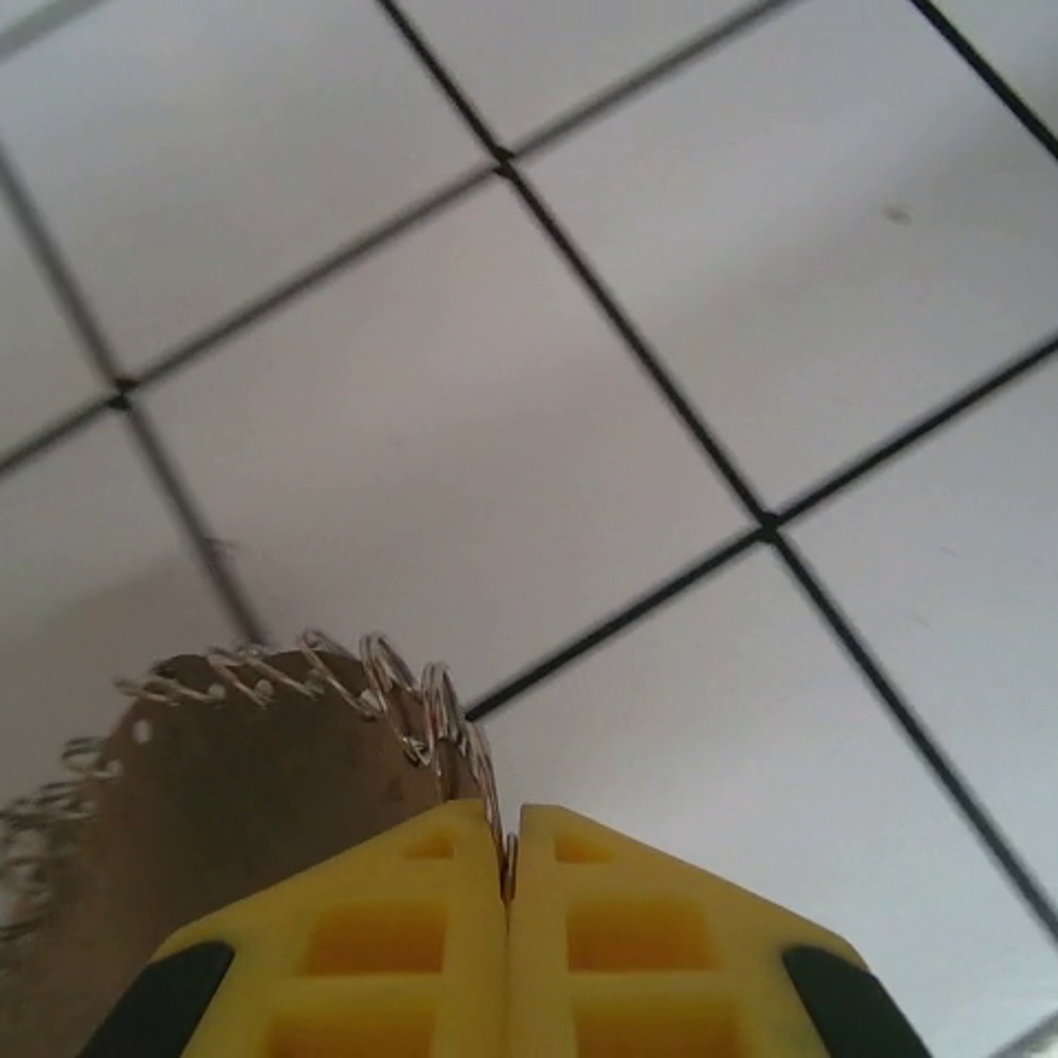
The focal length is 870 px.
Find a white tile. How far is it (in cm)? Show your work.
Pixel: (832, 230)
Edges: (657, 340), (996, 106)
Span in pixels = √((996 − 657)² + (340 − 106)²) = 412 px
True span ≈ 9.2 cm
Distance from the camera = focal length × true span ÷ span in pixels = 870 × 9.2 ÷ 412 = 19.4 cm
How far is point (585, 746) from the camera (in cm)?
16.8
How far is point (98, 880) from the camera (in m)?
0.133
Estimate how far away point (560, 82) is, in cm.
19.9
